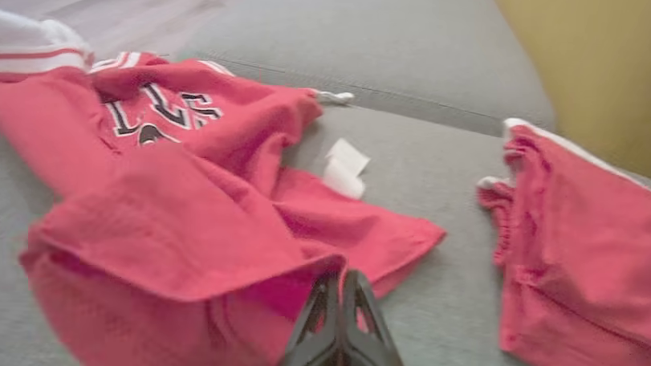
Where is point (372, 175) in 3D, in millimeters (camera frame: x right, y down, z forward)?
(33, -5, 282)

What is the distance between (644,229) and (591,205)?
0.04 metres

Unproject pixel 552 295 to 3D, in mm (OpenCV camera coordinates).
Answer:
(105, 51, 172)

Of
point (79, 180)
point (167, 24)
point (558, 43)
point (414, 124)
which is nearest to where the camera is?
point (79, 180)

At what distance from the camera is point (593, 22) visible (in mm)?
592

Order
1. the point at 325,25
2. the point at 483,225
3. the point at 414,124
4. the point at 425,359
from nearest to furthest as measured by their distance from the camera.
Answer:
1. the point at 425,359
2. the point at 483,225
3. the point at 414,124
4. the point at 325,25

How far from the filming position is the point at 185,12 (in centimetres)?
179.9

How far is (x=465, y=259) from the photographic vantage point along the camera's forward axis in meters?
0.23

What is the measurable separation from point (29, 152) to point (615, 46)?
24.41 inches

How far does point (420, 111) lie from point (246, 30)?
267 millimetres

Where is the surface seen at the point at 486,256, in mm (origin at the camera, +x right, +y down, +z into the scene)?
(96, 43, 230)

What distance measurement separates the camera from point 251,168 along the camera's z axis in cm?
23.9

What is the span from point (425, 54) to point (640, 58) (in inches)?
10.15

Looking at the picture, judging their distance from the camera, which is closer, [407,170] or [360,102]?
[407,170]

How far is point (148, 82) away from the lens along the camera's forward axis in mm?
328

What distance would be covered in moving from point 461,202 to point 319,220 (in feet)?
0.38

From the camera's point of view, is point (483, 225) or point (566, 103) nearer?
point (483, 225)

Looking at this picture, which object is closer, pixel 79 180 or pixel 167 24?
pixel 79 180

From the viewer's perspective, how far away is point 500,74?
0.60 m

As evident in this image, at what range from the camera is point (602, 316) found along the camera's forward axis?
0.16 m

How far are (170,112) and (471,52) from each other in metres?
0.49

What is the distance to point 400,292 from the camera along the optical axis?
0.20 metres

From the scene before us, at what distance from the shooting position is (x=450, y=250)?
23.0 cm
